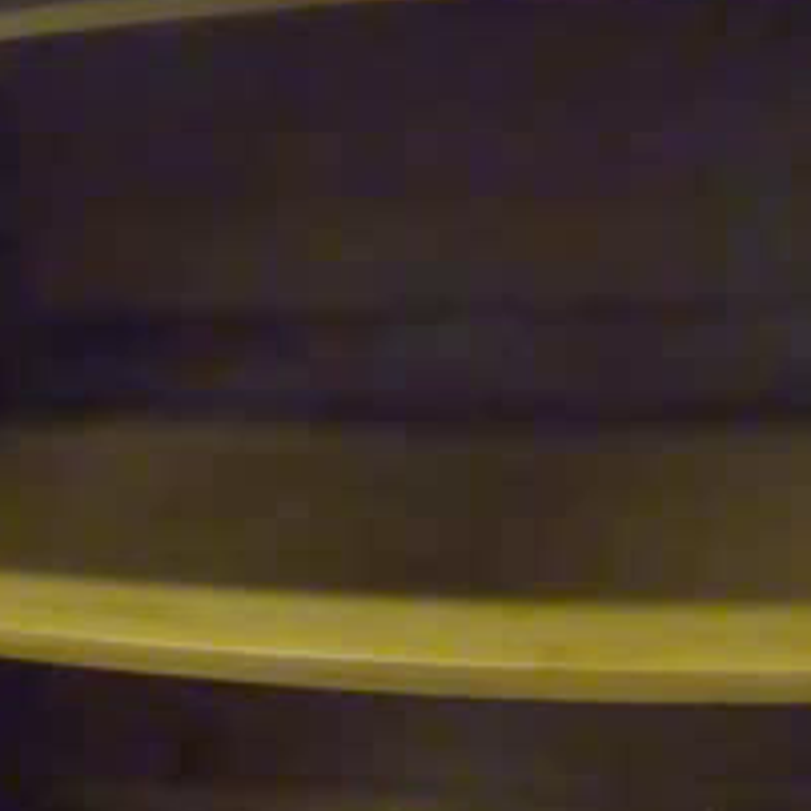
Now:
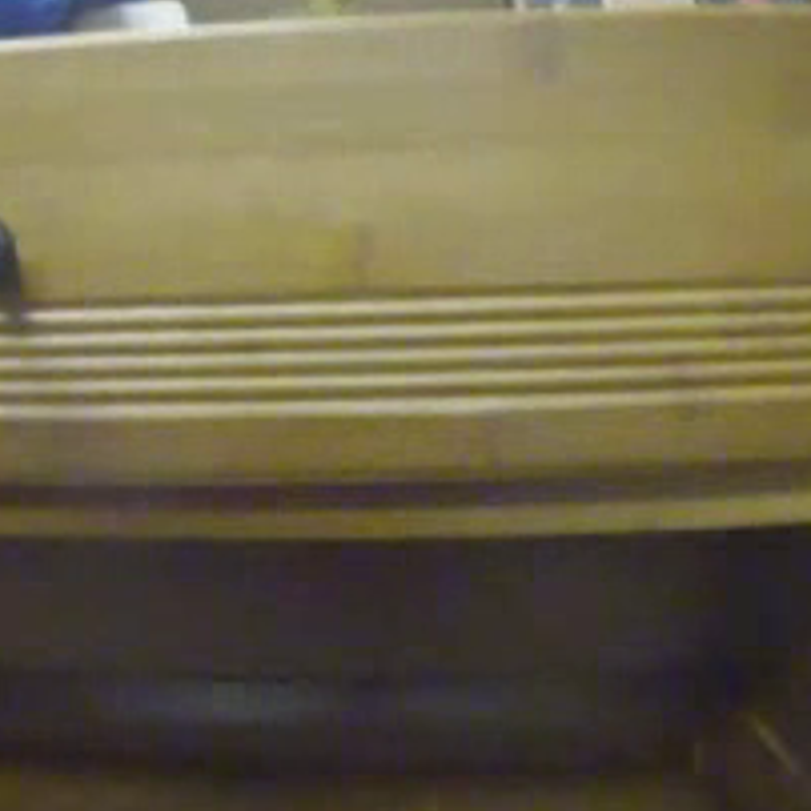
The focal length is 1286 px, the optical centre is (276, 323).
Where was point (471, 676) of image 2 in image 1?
[726, 307]
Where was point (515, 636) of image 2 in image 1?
[772, 261]
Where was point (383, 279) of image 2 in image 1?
out of view
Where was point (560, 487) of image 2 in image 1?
out of view
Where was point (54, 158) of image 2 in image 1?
out of view
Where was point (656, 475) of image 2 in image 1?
out of view
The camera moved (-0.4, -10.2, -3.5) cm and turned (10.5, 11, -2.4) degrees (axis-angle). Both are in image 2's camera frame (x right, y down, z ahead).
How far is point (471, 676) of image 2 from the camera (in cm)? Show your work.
In image 1: (726, 307)
Lens distortion: too large to triangulate
Depth by eye ≈ 65.5 cm
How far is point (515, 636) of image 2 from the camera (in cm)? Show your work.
In image 1: (772, 261)
Lens distortion: too large to triangulate
Depth by eye ≈ 65.3 cm
